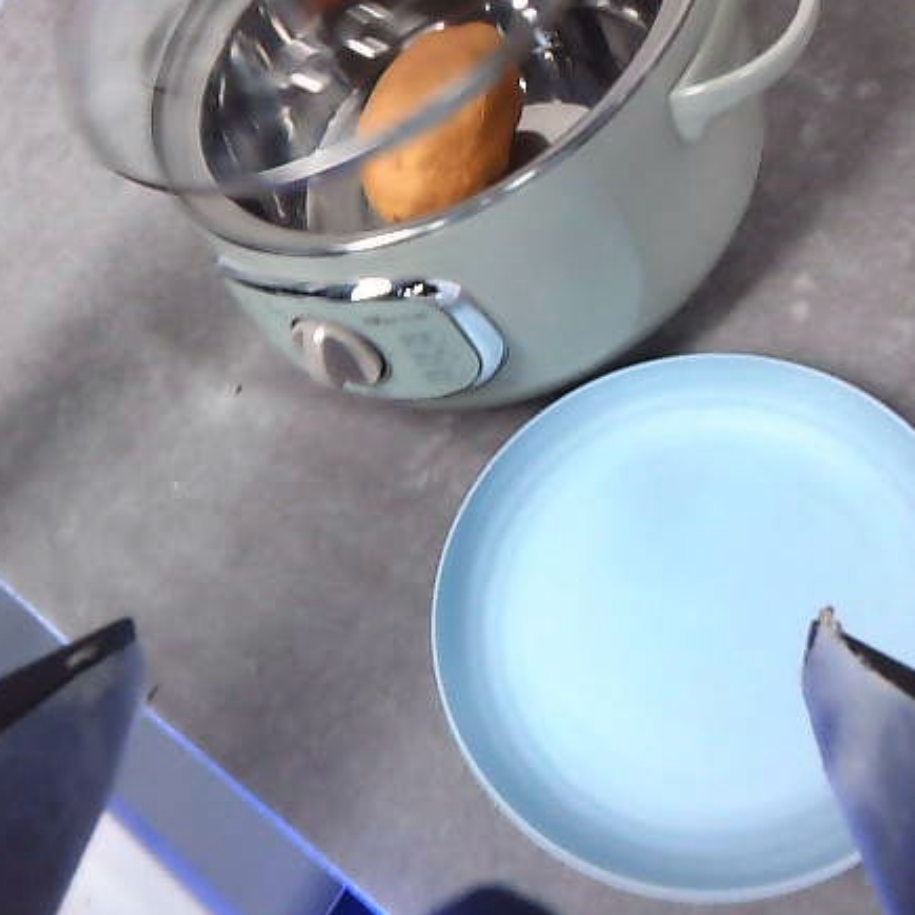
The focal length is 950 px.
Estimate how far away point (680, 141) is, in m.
0.34
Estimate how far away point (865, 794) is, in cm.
11.6
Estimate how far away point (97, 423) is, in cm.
53.3
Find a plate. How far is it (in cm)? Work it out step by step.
Pixel: (644, 554)
Edge pixels: (535, 837), (876, 402)
Size in pixels = √((876 - 535)² + (837 - 402)²) = 553 px
True size ≈ 20.1 cm
Depth = focal length × true size / size in pixels = 950 × 20.1 / 553 = 34.5 cm
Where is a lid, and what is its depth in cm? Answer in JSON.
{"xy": [276, 49], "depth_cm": 44.5}
